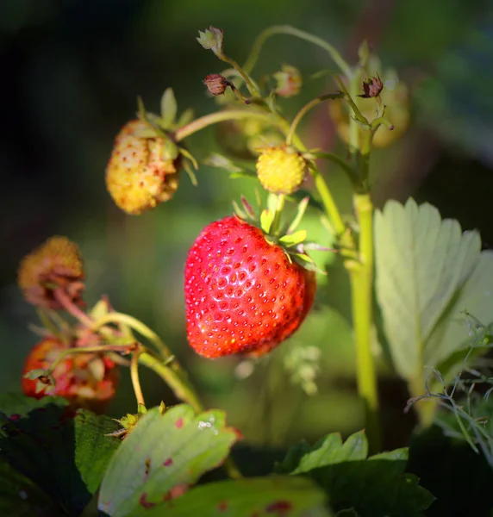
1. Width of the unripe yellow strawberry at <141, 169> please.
roughly 1.5 cm
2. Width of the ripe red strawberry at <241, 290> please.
roughly 2.7 cm
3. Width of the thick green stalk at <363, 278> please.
roughly 0.4 cm
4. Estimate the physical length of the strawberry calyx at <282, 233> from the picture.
roughly 2.3 cm
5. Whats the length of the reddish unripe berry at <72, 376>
roughly 2.0 cm
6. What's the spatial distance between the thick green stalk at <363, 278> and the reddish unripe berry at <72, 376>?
roughly 6.4 cm
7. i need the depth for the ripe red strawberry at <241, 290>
roughly 19.0 cm
